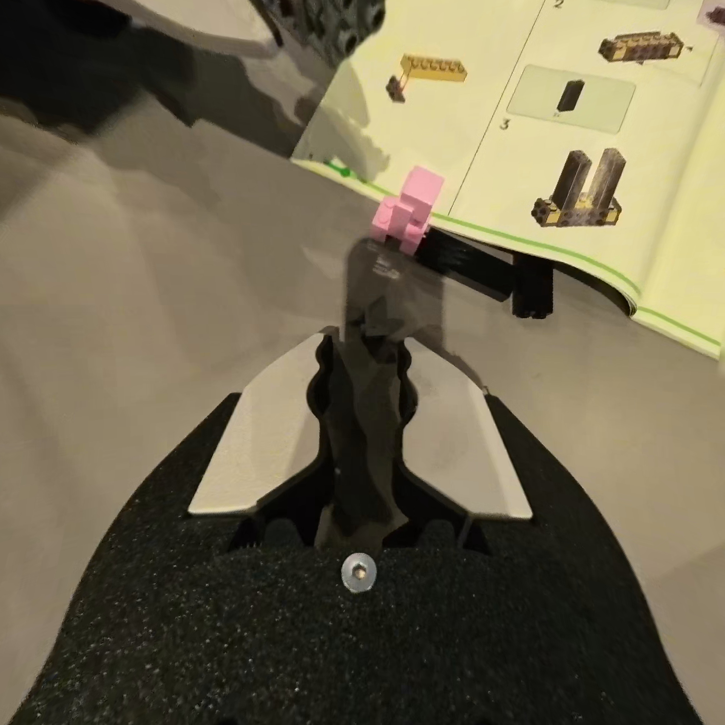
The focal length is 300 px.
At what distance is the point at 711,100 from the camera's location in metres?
0.17

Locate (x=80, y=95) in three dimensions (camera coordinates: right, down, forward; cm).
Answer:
(-14.1, -13.3, 15.2)

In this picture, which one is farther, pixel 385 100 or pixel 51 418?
pixel 385 100

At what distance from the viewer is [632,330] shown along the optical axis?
0.15 metres

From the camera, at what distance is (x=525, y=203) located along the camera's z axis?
0.15 m

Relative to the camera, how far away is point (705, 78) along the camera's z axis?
0.15 meters

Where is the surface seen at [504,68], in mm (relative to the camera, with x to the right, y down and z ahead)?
(76, -157, 162)

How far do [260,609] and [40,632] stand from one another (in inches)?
6.42

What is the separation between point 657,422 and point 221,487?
196mm

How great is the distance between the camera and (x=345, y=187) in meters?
0.15

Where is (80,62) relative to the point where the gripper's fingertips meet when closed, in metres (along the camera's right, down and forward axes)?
(-0.143, -0.142, 0.010)

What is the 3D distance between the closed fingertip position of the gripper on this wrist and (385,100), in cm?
13.0

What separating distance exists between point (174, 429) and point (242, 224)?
0.337 feet

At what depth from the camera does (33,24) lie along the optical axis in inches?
6.06

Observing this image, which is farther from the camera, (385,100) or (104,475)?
(385,100)

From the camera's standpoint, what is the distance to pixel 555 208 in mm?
145

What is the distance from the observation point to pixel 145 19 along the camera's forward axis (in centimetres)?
7.7

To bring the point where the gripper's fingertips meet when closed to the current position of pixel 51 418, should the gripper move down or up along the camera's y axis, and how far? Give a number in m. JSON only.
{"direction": "down", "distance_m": 0.035}

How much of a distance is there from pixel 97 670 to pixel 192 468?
3.5 cm

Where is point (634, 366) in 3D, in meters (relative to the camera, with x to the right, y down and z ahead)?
(0.137, 0.002, 0.153)

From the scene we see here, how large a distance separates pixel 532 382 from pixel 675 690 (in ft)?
0.40

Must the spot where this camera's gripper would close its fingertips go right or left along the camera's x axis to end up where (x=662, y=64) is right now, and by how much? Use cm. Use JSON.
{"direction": "right", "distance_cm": 15.1}

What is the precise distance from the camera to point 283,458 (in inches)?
2.87

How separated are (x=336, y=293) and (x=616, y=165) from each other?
14.8cm
